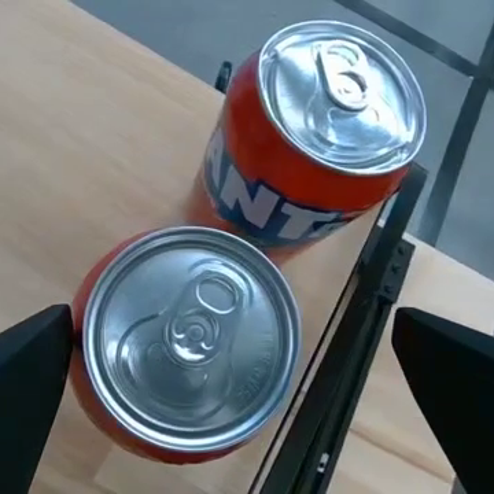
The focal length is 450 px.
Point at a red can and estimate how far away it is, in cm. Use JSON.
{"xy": [320, 135], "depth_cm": 12.9}
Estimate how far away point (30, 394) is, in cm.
8.4
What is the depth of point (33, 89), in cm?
24.9
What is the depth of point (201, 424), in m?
0.107
